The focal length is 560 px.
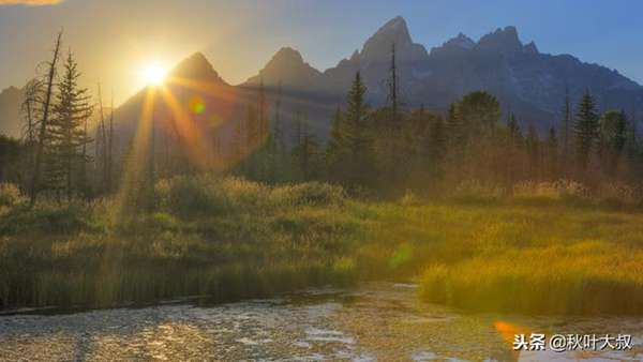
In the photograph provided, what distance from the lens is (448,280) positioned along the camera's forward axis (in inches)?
392

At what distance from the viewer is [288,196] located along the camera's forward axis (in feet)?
76.5

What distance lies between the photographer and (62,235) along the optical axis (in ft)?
49.5

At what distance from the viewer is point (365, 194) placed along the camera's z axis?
31.2 metres

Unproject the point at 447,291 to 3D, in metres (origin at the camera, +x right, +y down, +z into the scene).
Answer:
(2.20, 1.94, 9.79)

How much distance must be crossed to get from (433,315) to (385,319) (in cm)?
85

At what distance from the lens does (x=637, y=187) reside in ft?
106

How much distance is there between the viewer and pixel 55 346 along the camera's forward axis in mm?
6762

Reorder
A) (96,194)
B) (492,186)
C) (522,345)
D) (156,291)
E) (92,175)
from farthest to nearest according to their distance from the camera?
(92,175), (96,194), (492,186), (156,291), (522,345)

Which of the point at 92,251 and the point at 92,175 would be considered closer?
the point at 92,251

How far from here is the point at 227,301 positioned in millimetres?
10086

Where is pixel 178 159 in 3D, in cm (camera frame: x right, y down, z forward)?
(-1617, -248, 6322)

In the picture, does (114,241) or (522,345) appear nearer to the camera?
(522,345)

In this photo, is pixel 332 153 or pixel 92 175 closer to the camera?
pixel 332 153

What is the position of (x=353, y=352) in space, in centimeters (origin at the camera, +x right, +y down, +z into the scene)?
(37, 200, 652)

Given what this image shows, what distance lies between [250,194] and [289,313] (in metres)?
14.2

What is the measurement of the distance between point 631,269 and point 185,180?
16.5 m

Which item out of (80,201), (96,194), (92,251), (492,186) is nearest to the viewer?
(92,251)

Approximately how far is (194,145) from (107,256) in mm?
54491

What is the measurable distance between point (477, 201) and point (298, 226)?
46.2 ft

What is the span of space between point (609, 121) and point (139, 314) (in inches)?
2893

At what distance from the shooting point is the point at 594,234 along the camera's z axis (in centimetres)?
1809

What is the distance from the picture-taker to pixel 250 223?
1753 cm
